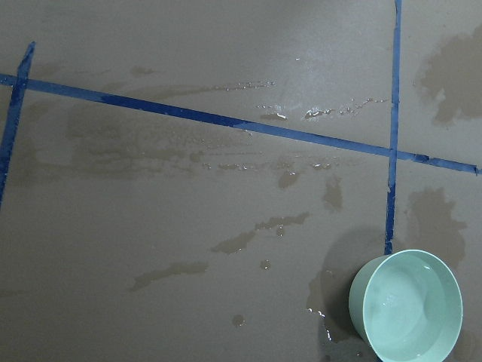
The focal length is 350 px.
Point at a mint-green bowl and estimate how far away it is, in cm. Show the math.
Position in the image: (405, 298)
Edge pixels: (349, 305), (462, 305)
Size in the image = 462 - 349 = 113 px
True size ~ 12.0 cm
Depth = focal length * true size / size in the image = 350 * 12.0 / 113 = 37.2 cm
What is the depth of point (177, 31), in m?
0.360
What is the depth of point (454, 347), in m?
0.408
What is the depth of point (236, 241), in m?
0.353
